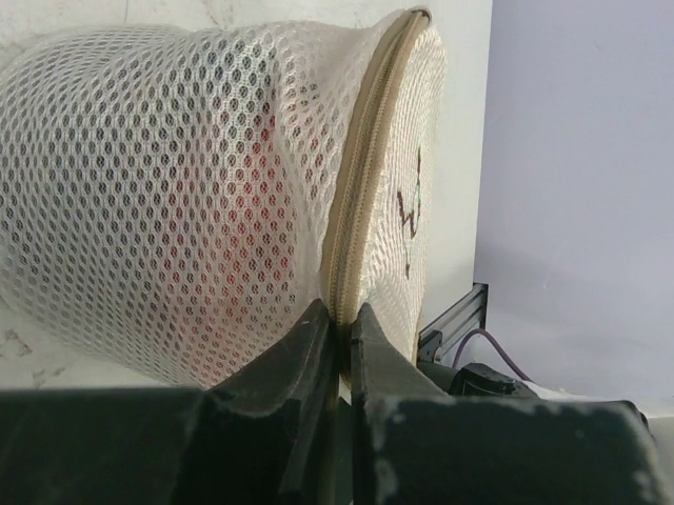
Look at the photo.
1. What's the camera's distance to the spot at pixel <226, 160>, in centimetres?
14.0
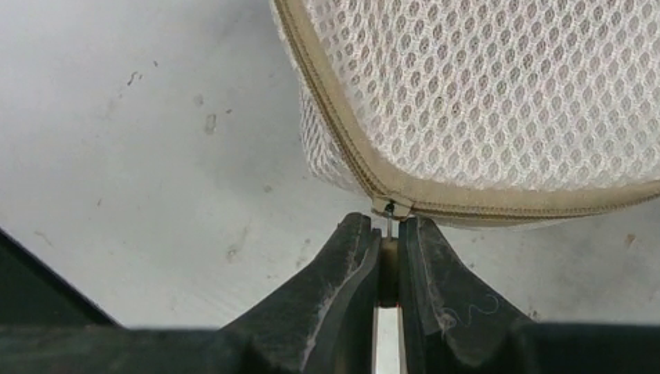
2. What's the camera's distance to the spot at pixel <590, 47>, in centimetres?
14.3
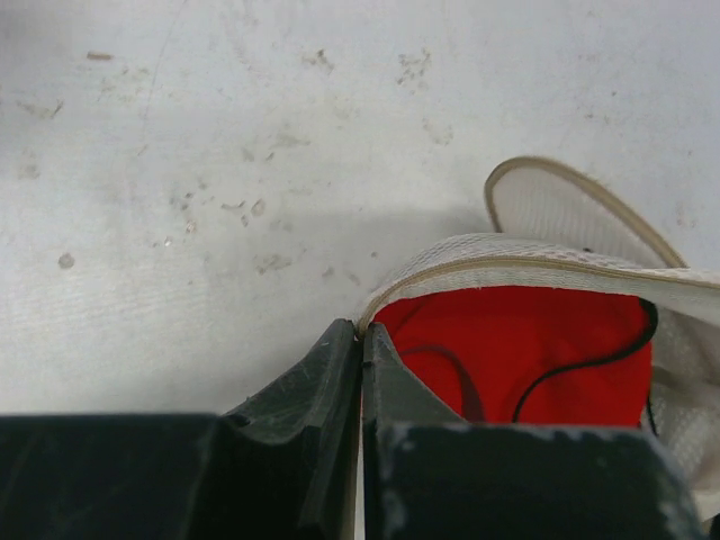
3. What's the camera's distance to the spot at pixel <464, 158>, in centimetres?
34.4
